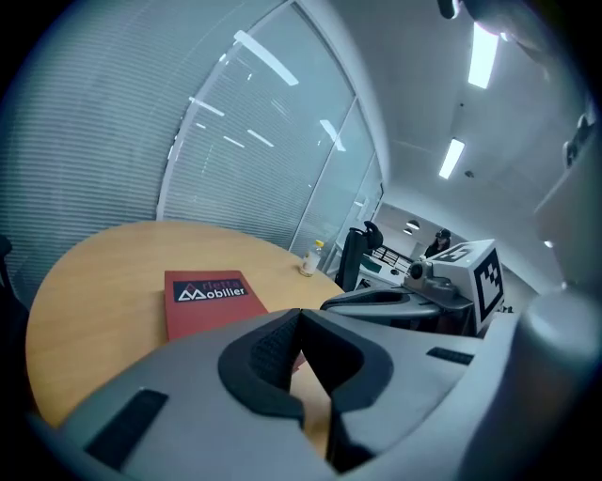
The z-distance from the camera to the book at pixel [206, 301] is 20.4 centimetres.
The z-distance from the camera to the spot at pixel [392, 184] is 340.8 centimetres.
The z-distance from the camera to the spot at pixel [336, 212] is 184.0 centimetres.
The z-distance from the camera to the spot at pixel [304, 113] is 82.3 centimetres.
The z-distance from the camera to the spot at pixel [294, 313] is 9.8 centimetres.
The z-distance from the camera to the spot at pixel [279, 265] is 63.0 centimetres.
